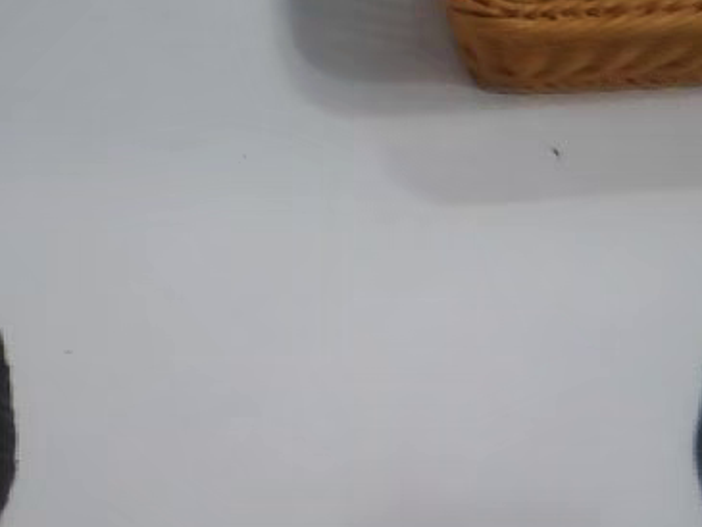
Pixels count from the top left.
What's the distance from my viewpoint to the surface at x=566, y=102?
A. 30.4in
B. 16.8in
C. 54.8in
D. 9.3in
B

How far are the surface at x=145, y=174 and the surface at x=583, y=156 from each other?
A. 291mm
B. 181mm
B

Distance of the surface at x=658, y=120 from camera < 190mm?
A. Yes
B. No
B

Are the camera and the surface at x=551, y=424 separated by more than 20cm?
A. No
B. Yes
B

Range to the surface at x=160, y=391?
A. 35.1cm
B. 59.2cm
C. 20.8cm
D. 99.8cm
A

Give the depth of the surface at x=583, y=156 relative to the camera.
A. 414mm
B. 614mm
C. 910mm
A

